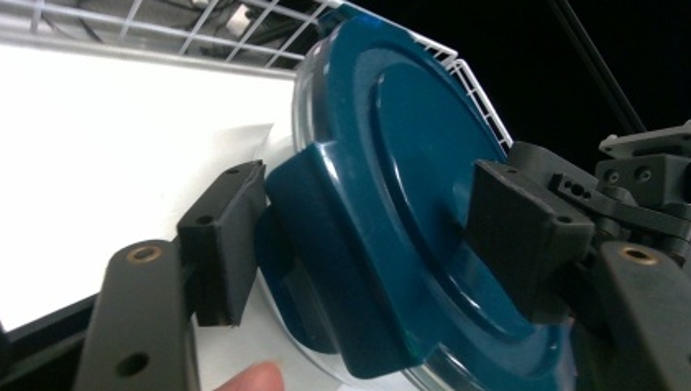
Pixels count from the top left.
pixel [488, 377] camera depth - 9.5 cm.
d_depth(pixel [325, 234], pixel [187, 377]) - 4.2 cm.
pixel [504, 363] depth (from camera) - 10.3 cm.
pixel [325, 247] range from camera - 8.9 cm.
dist pixel [325, 247] to pixel [537, 319] - 5.2 cm.
pixel [537, 319] depth value - 8.2 cm.
pixel [657, 97] camera depth - 88.2 cm.
